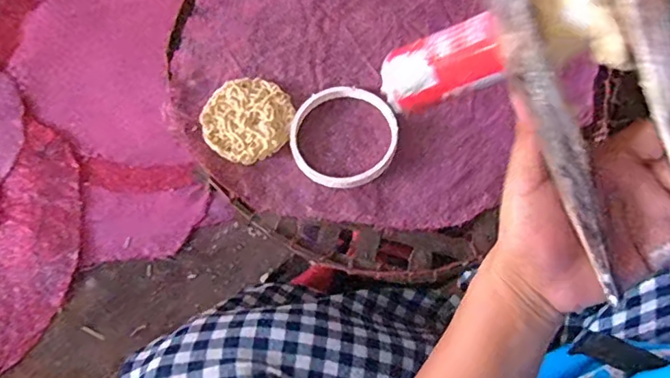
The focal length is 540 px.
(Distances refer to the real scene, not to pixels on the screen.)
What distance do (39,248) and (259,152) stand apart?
364 millimetres

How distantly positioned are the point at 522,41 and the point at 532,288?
0.456ft

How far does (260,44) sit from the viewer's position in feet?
1.61

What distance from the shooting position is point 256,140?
44.3 cm

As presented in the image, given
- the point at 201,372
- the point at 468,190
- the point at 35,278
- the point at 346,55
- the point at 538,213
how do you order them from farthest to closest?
the point at 35,278 > the point at 346,55 > the point at 468,190 > the point at 201,372 > the point at 538,213

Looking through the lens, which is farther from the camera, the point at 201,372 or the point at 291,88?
the point at 291,88

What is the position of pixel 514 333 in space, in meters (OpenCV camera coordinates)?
(0.102, 0.082, 0.309)

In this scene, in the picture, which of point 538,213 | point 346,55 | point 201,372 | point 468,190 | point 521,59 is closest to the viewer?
point 521,59

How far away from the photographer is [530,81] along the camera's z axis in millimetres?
237

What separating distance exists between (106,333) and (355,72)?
399mm

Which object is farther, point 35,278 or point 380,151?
point 35,278

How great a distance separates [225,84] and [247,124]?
0.151ft

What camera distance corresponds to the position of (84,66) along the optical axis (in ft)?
2.34

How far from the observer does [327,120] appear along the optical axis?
0.46 m

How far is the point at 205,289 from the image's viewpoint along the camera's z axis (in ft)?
2.04

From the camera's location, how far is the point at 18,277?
63.3 cm

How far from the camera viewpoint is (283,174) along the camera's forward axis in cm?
44.5

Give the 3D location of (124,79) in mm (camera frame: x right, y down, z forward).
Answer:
(-272, -141, 703)

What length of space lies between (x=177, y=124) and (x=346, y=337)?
0.22 metres

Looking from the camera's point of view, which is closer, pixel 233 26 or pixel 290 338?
pixel 290 338

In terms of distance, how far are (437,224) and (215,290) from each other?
303 millimetres

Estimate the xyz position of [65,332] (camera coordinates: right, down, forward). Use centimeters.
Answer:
(-30.0, 16.0, 60.9)

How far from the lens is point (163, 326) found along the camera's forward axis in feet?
1.99
